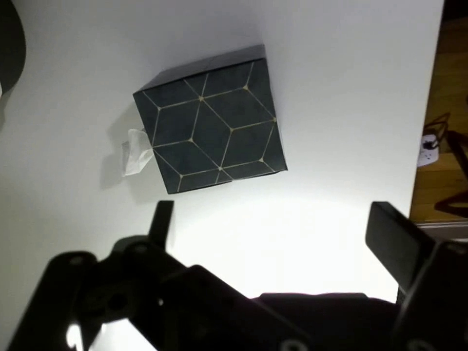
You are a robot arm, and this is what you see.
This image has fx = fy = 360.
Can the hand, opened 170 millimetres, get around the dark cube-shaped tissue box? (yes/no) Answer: yes
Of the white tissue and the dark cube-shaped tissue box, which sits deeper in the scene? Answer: the white tissue
